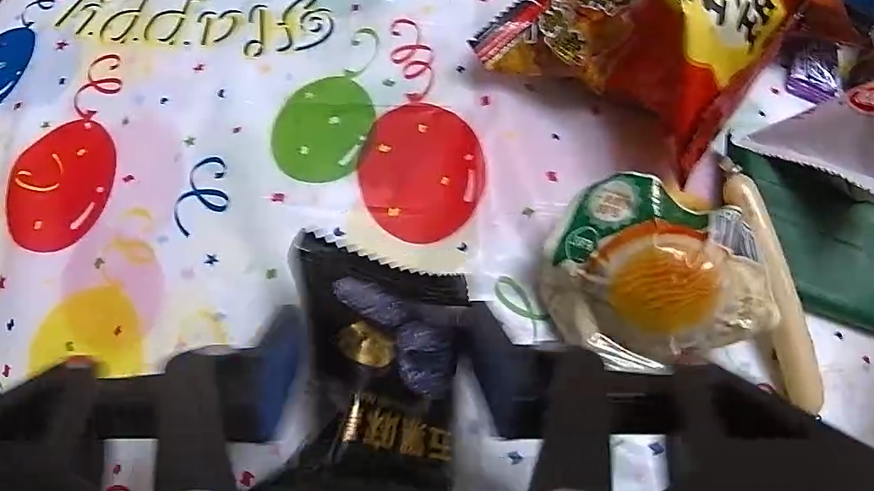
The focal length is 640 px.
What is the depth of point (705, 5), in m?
0.157
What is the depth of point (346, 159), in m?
0.202
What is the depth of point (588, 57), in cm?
18.7
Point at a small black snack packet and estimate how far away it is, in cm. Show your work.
Position in the image: (383, 324)
Edges: (313, 361), (455, 362)
Size in the image = √((455 - 313)² + (362 - 361)²) = 142 px
Physical size ≈ 3.2 cm
Distance from the camera = focal length · physical size / size in the image = 640 · 3.2 / 142 = 14.4 cm
